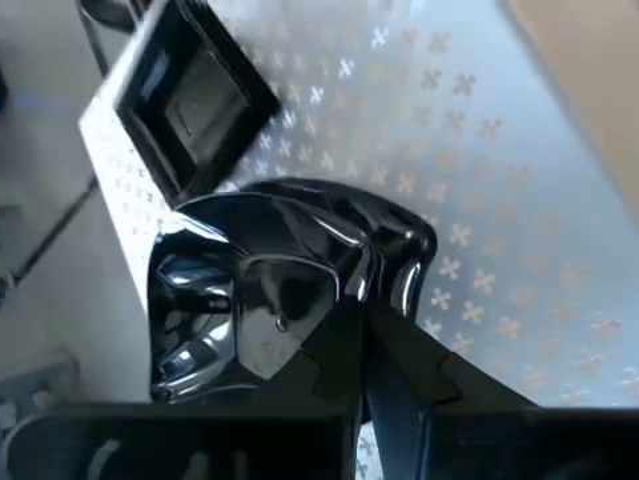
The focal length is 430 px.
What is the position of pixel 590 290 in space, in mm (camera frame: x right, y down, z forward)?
(73, 13, 113)

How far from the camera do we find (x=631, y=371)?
10.9cm

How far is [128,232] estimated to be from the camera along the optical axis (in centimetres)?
25.6

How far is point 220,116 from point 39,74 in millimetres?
3144

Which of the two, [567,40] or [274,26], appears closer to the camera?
[274,26]

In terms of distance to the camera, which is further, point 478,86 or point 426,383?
point 478,86

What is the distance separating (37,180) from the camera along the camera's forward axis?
9.242 feet

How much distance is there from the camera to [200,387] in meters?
0.132

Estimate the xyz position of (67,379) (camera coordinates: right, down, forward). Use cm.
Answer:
(-154.0, 85.0, 263.1)

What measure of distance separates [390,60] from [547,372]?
10.8 centimetres

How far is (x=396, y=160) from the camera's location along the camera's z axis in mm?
145

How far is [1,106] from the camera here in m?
3.037

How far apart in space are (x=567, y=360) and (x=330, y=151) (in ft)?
0.335

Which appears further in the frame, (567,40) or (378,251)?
(567,40)

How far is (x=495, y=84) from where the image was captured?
12.4 centimetres

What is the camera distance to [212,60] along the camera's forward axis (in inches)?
6.72

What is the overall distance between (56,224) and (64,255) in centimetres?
22.3

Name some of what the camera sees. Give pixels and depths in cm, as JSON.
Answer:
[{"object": "white board", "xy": [525, 200], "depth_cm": 12.2}, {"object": "glossy black plate", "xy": [258, 288], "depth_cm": 12.6}]
